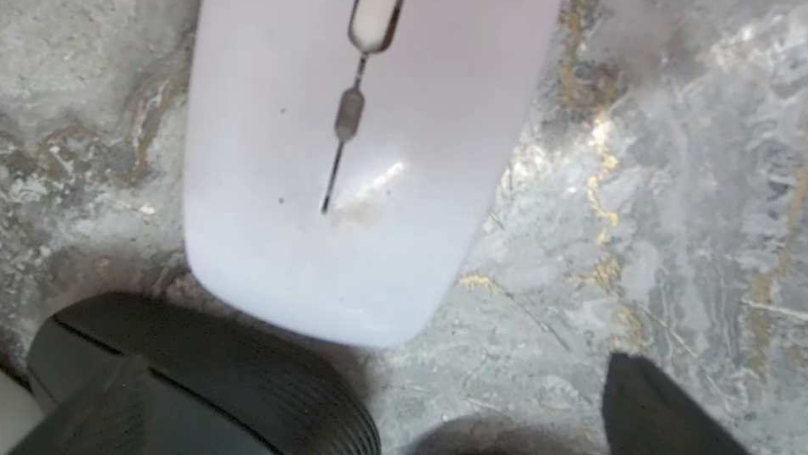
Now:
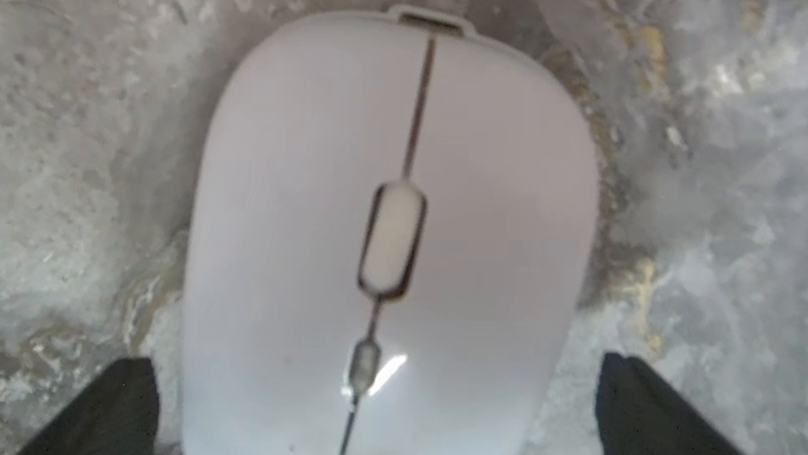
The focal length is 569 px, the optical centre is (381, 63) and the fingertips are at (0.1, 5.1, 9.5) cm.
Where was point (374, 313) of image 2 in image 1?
[360, 66]
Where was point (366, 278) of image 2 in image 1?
[355, 31]
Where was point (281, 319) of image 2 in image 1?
[278, 70]
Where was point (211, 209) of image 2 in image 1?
out of view
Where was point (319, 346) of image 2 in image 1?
[311, 95]
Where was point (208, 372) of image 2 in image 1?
[210, 126]
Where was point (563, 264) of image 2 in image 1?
[528, 35]
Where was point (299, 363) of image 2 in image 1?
[293, 112]
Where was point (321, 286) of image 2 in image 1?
[316, 38]
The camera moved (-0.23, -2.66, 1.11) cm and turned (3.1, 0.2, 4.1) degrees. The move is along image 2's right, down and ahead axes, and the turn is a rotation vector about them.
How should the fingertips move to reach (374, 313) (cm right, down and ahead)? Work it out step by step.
In image 1: (360, 66)
Lens distortion: small
Without the rotation = (360, 66) rotated by (-3.1, -0.2, -4.1) degrees = (359, 98)
Parallax in y = 98 - 313 = -215 px
Pixels from centre = 98 - 63 = 35 px
Depth = (focal length * move down - pixels from centre * move ahead) / parallax = (569 * (-2.66) - 35 * 1.11) / (-215) = (-1513.54 - 38.85) / (-215) = -1552.39 / (-215) = 7.2 cm
Right of the camera ~ -0.1 cm
Down from the camera ~ 3.0 cm
Offset = (right, down, depth) - fingertips = (-0.1, 3.0, 7.2) - (0.1, 5.1, 9.5) = (-0.2, -2.1, -2.3) cm
Would closing now pinch that exact spot? no
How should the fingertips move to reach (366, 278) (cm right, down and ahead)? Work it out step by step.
In image 1: (355, 31)
Lens distortion: small
Without the rotation = (355, 31) rotated by (-3.1, -0.2, -4.1) degrees = (352, 64)
Parallax in y = 64 - 278 = -214 px
Pixels from centre = 64 - 63 = 1 px
Depth = (focal length * move down - pixels from centre * move ahead) / parallax = (569 * (-2.66) - 1 * 1.11) / (-214) = (-1513.54 - 1.11) / (-214) = -1514.65 / (-214) = 7.1 cm
Right of the camera ~ -0.2 cm
Down from the camera ~ 2.5 cm
Offset = (right, down, depth) - fingertips = (-0.2, 2.5, 7.1) - (0.1, 5.1, 9.5) = (-0.3, -2.6, -2.4) cm
Would closing now pinch that exact spot? no
